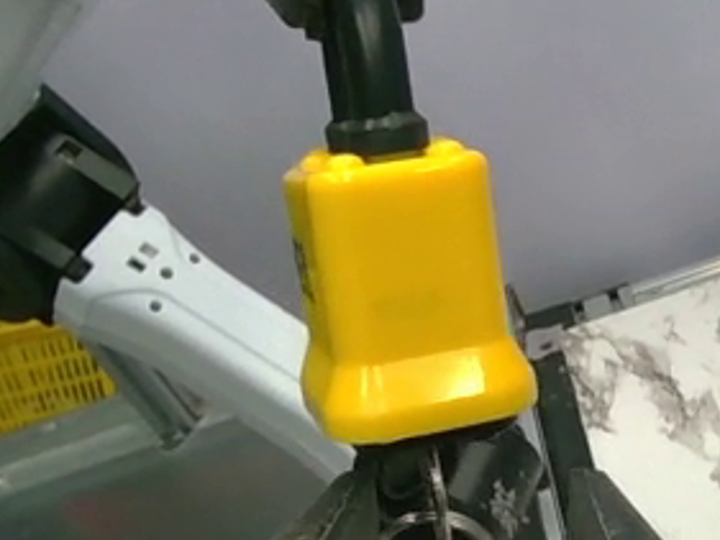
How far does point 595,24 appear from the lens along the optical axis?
0.684 meters

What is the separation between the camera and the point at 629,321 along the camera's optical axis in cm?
74.2

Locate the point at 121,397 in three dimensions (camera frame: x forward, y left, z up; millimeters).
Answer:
(923, 208, -115)

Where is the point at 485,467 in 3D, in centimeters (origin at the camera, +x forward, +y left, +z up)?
(50.4, -6.4, -10.0)

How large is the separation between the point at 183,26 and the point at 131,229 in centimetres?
21.1

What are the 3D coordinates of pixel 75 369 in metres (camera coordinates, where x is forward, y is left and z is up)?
(1.931, 0.515, -0.187)

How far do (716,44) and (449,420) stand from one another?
0.638m

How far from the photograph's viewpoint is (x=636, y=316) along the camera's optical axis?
0.744 m

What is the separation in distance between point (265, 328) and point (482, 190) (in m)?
0.396

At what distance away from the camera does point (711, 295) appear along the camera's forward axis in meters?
0.725

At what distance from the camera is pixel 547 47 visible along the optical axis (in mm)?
694

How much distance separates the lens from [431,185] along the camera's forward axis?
12.6 centimetres

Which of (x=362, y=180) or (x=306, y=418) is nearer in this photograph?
(x=362, y=180)

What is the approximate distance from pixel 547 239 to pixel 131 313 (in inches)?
15.22

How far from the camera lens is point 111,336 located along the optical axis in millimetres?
518

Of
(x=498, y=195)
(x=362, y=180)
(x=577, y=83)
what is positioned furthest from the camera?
(x=498, y=195)

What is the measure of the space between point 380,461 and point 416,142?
0.044 m

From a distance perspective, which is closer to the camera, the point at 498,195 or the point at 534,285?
the point at 498,195

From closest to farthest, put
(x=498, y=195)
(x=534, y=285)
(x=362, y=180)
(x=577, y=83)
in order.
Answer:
(x=362, y=180)
(x=577, y=83)
(x=498, y=195)
(x=534, y=285)

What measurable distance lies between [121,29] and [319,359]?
1.925 feet

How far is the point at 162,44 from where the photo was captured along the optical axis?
2.256ft

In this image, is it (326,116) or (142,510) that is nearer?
(326,116)

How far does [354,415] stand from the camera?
128 millimetres
